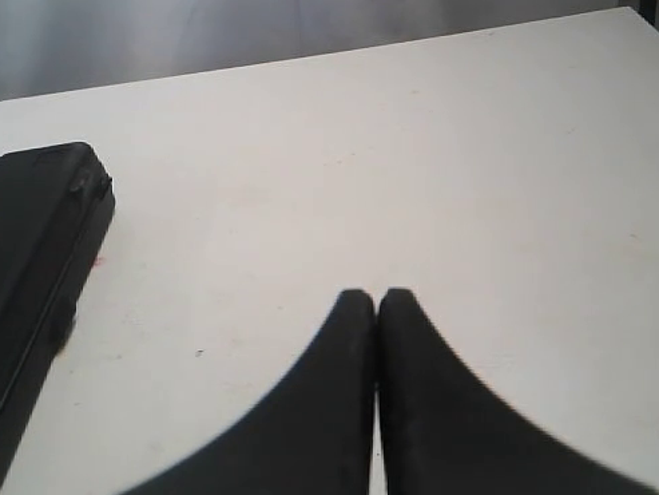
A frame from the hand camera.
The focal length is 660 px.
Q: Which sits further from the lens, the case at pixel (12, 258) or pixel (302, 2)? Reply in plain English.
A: Pixel (302, 2) sits farther back.
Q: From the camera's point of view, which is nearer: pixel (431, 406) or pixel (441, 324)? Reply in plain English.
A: Pixel (431, 406) is in front.
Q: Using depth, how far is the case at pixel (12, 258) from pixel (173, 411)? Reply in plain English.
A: They're about 0.120 m apart.
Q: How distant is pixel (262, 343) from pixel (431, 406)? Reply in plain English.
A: That's roughly 0.296 m.
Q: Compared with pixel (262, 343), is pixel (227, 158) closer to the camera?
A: nope
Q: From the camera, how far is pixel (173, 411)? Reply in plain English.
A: I'd say 0.345 m.
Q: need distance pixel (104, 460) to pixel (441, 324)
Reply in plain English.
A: Estimated: 0.178 m.
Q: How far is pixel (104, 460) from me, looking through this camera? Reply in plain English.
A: About 0.330 m from the camera.
